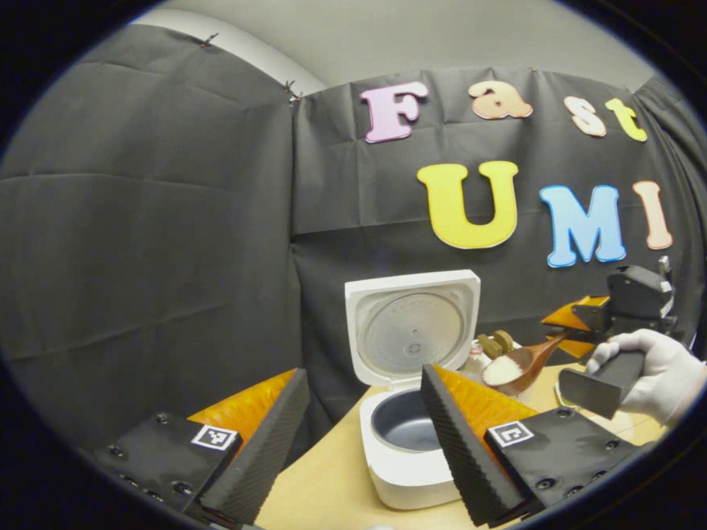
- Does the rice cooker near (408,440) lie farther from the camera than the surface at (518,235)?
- no
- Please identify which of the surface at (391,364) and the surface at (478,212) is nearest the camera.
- the surface at (391,364)
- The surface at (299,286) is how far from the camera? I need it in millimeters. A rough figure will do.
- 1032 mm
